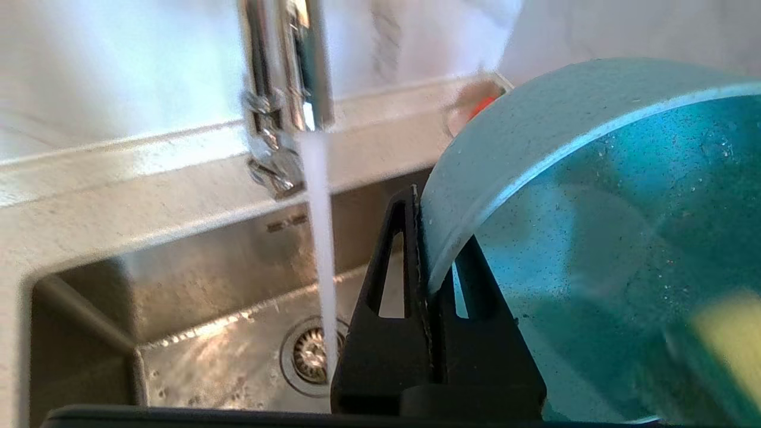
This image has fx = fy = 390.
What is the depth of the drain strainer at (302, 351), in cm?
55.2
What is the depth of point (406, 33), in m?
0.49
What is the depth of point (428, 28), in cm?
50.0
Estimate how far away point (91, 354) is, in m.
0.43
